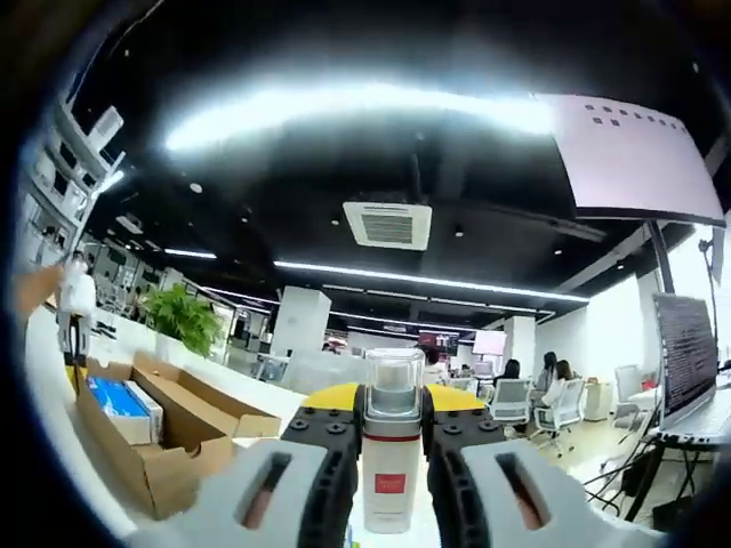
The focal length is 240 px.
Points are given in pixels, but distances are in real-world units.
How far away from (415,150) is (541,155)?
1.22 m

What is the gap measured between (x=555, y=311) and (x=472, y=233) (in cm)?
346.2

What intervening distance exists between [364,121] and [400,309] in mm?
3824

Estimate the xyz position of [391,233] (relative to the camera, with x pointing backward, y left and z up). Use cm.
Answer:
(-288.8, -7.3, 54.3)

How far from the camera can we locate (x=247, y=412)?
0.35m

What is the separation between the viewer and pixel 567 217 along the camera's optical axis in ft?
7.43

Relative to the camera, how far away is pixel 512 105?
1295 millimetres

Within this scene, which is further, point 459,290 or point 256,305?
point 256,305

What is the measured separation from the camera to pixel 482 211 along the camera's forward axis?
2.53 m

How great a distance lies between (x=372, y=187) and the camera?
2.44 metres

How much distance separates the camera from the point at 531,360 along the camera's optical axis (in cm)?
460.2

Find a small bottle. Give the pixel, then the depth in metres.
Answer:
[390,456], 0.088 metres

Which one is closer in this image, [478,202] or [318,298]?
[478,202]

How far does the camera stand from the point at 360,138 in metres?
1.88

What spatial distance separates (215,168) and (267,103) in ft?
4.21

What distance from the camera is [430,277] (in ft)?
13.48

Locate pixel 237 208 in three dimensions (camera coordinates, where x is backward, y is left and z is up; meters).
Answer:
(-2.889, 2.134, 1.008)

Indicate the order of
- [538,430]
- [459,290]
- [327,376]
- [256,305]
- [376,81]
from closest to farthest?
[327,376]
[376,81]
[538,430]
[459,290]
[256,305]
